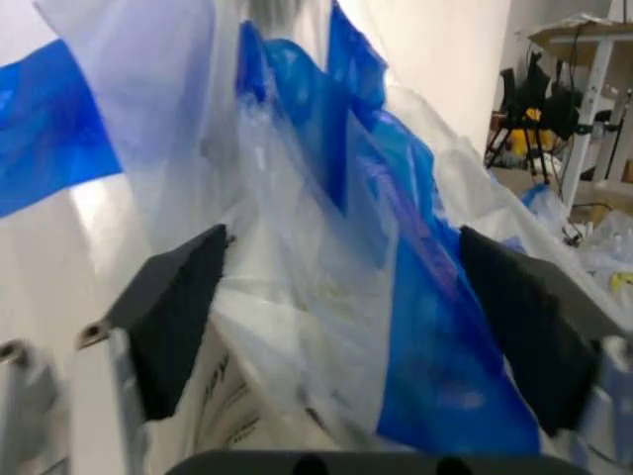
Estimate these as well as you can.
(1) For my depth test, please say which of point (x=427, y=356) and point (x=581, y=202) is the farther object.
Solution: point (x=581, y=202)
(2) If I'm looking through this camera, how far away is point (x=510, y=100)?
Solution: 243.7 centimeters
(3) Tell me the distance from the viewpoint to point (x=544, y=366).
Solution: 8.7 centimeters
